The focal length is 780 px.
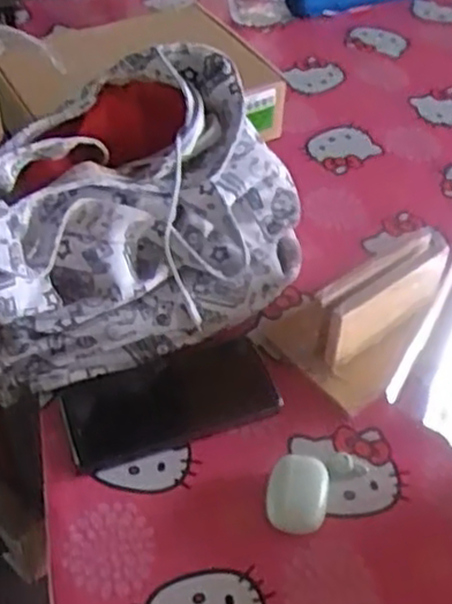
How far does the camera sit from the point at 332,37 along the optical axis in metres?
1.022

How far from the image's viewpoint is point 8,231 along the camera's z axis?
557 mm

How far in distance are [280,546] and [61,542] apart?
151 millimetres

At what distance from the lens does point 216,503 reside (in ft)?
1.832

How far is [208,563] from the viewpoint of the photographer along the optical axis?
20.96 inches

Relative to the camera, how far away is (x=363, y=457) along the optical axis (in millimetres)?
591

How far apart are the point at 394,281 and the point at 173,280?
0.584 feet

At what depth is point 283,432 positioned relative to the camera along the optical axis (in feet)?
1.990

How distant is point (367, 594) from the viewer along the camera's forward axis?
52.0cm

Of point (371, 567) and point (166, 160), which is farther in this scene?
point (166, 160)

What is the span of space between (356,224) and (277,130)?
0.521ft

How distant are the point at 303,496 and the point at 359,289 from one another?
0.164m

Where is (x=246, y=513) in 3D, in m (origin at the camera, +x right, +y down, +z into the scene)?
(0.014, 0.147, 0.548)

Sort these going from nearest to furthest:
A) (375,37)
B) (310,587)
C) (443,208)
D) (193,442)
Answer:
(310,587) → (193,442) → (443,208) → (375,37)

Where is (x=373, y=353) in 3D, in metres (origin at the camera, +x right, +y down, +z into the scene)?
(0.119, 0.041, 0.636)

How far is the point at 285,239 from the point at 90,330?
0.627 ft

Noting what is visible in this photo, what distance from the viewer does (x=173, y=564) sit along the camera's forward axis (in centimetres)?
53.0

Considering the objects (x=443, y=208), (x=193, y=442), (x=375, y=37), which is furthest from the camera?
(x=375, y=37)

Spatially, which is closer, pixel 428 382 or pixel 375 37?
pixel 428 382

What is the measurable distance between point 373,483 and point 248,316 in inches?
6.78

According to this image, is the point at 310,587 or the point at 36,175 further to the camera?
the point at 36,175

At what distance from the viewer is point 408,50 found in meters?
1.025

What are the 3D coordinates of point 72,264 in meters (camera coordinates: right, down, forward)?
(-0.119, -0.029, 0.604)
